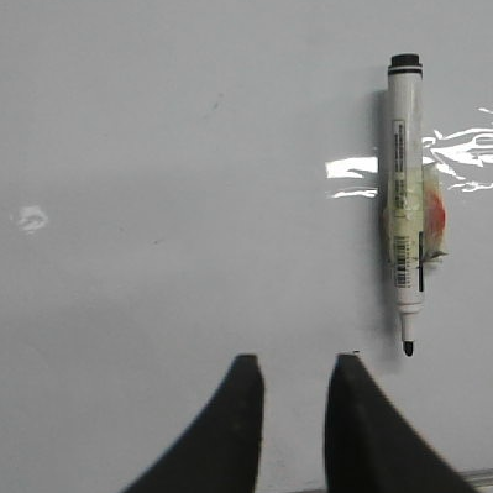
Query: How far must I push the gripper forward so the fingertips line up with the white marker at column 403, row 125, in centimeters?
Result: 17.0 cm.
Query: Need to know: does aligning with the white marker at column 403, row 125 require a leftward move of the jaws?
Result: No.
